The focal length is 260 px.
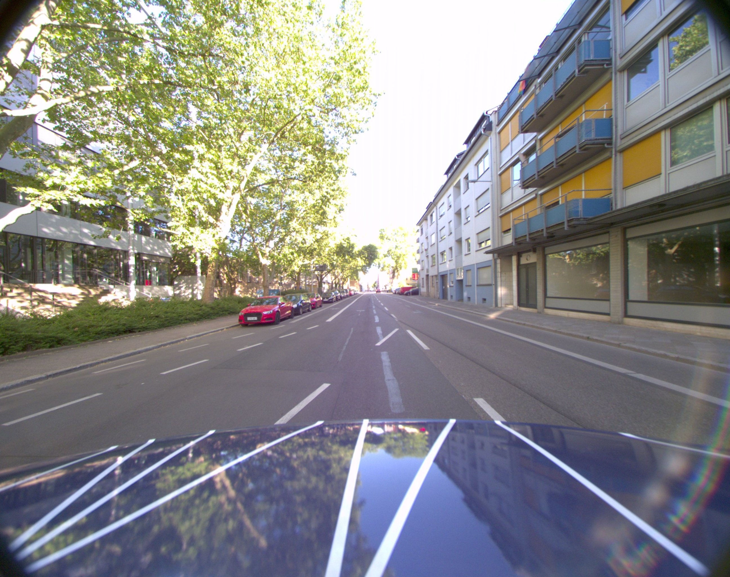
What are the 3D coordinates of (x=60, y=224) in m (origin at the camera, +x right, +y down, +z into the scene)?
(-21.36, -4.63, 17.87)

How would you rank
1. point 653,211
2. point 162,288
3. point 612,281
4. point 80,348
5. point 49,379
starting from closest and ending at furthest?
point 49,379
point 653,211
point 80,348
point 612,281
point 162,288

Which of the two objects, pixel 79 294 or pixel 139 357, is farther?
pixel 79 294

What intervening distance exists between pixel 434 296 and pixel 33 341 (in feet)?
110

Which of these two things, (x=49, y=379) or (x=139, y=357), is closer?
(x=49, y=379)

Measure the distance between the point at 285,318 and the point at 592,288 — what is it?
621 inches

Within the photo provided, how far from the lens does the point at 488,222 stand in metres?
18.5

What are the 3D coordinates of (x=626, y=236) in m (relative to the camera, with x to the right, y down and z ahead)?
(8.79, -1.84, 8.67)

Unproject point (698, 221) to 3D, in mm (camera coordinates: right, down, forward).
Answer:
(8831, -1869, 6821)

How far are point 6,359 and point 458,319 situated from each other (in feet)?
50.7

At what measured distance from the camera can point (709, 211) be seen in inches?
258

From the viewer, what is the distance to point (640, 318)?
27.5ft

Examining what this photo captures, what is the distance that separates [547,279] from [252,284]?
5102 cm

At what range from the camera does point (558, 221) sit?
385 inches

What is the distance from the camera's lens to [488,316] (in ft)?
46.1

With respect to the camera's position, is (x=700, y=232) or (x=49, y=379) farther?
(x=700, y=232)

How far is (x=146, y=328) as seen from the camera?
1012 cm

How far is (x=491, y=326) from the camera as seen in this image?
11.2 m

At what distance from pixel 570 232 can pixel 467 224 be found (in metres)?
13.7

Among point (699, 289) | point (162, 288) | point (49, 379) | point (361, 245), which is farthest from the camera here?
point (361, 245)

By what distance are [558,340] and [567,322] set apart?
11.2 ft

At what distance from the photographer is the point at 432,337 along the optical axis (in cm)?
879

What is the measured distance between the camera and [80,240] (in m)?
19.1
